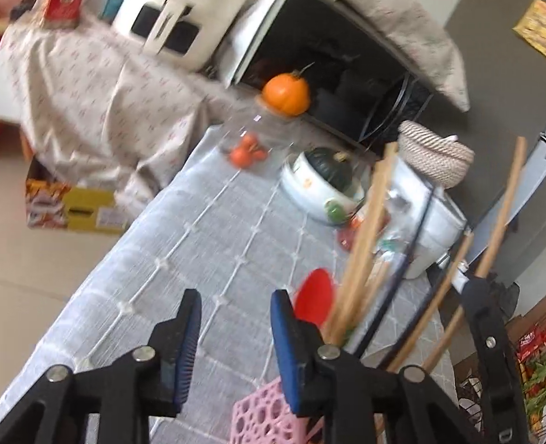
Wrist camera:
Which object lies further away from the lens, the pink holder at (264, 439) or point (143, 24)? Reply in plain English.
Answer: Of the two, the pink holder at (264, 439) and point (143, 24), the farther is point (143, 24).
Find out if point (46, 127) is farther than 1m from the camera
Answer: no
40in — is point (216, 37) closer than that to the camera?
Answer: yes
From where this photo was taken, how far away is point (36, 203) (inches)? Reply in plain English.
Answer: Point (36, 203) is at a depth of 18.3in.
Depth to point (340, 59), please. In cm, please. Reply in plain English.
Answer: Point (340, 59) has a depth from the camera of 52.6cm.
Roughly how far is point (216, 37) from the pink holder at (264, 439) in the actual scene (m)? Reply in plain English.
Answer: The distance from point (216, 37) to the pink holder at (264, 439) is 0.650m.
